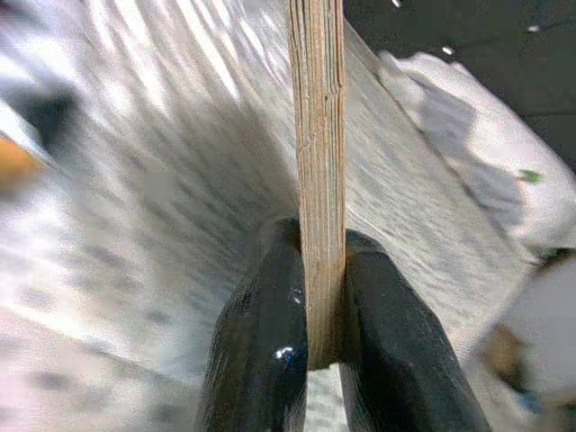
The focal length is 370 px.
> Camera-to-point at column 517, row 192 range?
The estimated depth of the point at column 517, row 192 from the camera is 853 mm.
> Please tell me the depth of the point at column 432, row 158 as seen from the camera.
The point at column 432, row 158 appears at a camera distance of 752 mm.
> How far is the point at column 207, row 200 from me, looking through this camera?
The distance between the camera and the point at column 207, row 200 comes out to 198 mm.
> The point at column 517, row 192 to the point at column 202, row 308, how far?
The distance of the point at column 517, row 192 from the point at column 202, row 308 is about 901 mm.
